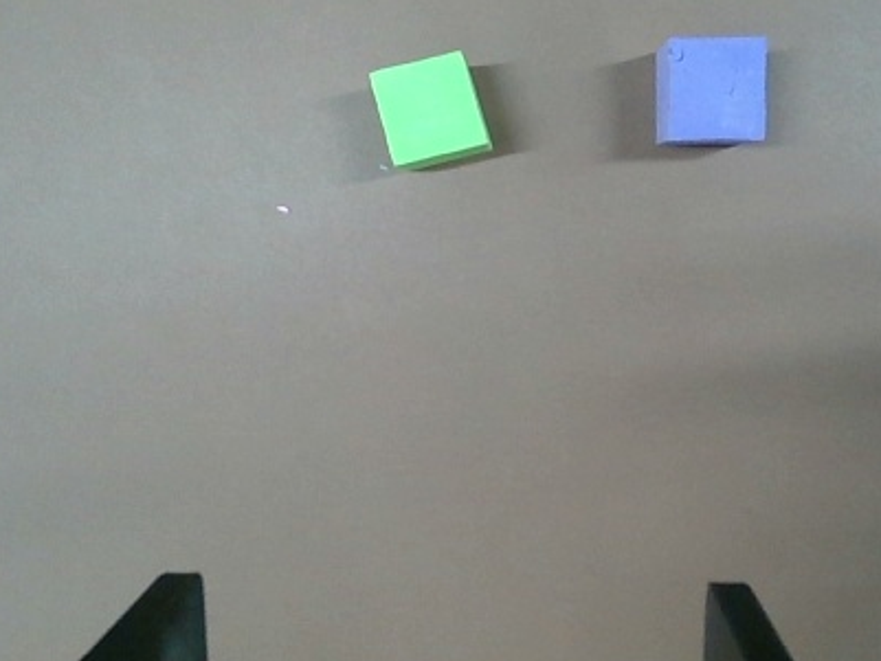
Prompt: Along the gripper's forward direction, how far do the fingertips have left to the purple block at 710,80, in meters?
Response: About 0.369m.

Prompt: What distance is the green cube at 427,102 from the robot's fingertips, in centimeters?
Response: About 40.7cm.

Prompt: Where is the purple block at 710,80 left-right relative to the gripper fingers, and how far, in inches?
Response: Right by 5.2in.

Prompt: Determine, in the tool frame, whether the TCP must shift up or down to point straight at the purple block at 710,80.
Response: Up.

